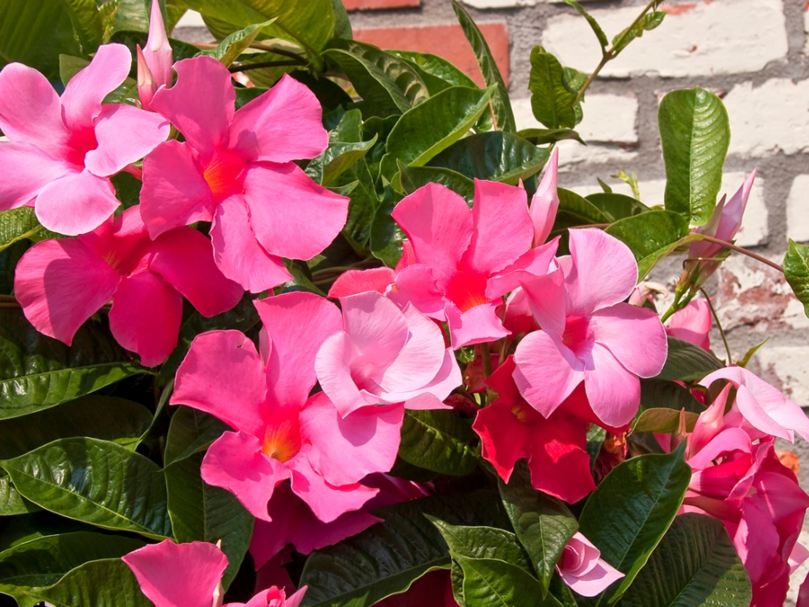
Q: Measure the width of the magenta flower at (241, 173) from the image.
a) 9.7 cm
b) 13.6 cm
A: a
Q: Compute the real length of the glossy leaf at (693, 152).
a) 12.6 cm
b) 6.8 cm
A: b
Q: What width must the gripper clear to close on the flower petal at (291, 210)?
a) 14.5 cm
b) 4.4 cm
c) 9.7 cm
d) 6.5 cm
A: b
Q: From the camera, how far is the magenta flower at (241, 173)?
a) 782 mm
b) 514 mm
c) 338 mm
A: b
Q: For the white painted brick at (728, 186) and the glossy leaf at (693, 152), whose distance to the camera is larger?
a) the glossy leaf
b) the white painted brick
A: b
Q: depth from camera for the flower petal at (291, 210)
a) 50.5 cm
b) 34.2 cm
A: a
